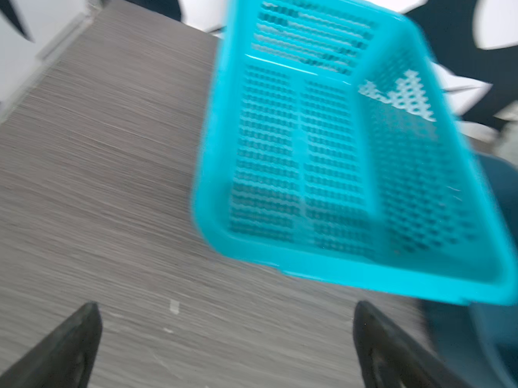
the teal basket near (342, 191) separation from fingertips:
28.0 cm
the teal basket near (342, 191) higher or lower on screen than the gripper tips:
higher
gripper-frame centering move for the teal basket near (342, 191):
15.3 cm right; 8.2 cm down
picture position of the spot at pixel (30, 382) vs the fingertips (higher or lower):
lower
